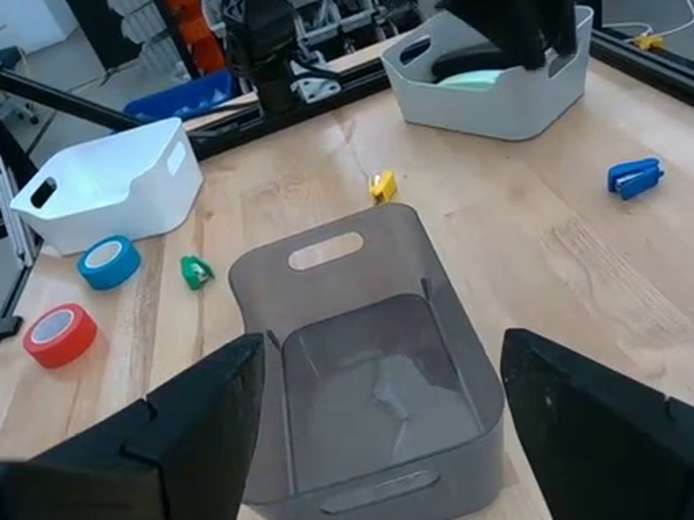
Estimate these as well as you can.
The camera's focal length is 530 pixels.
1. Compute the depth of the spot at column 291, row 414 in camera coordinates. (in m)
Close to 0.365 m.
2. Checking: how far is the spot at column 176, row 166 from my camera right now (m)?
Depth: 0.603 m.
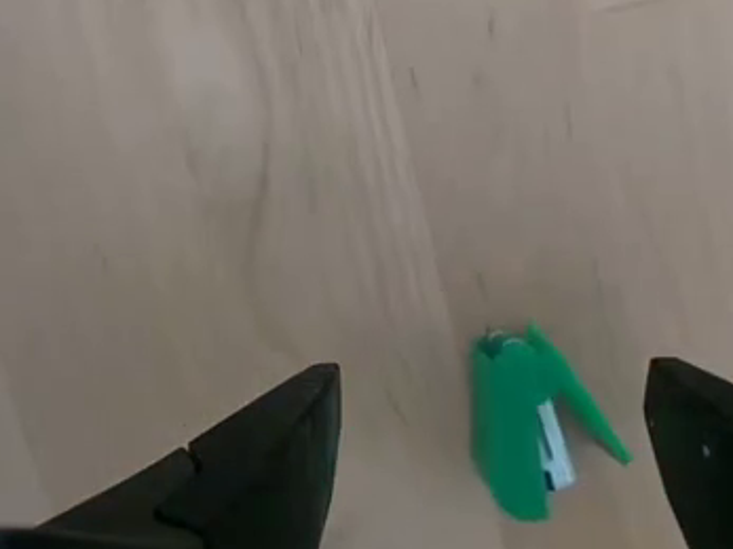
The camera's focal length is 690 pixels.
3. Compute the depth of the spot at column 389, row 9 in camera coordinates. (in m)
Close to 0.147 m.
4. Checking: how far is the spot at column 696, row 442 from my camera right now (m)?
Depth: 0.085 m.
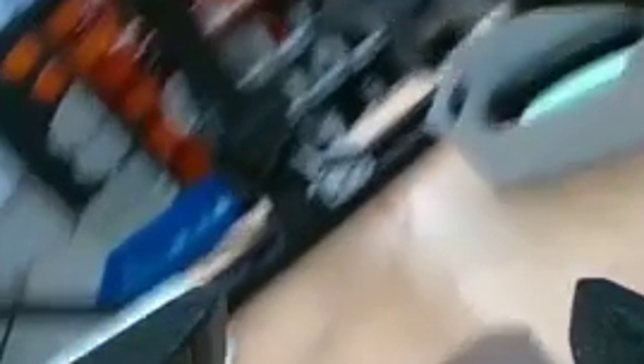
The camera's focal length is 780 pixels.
5. Compute the depth of the spot at column 453, row 221 in camera coordinates. (in m)
Close to 0.644 m.
6. Checking: how far is the spot at column 559, row 68 from my camera right now (m)?
Depth: 0.611 m.
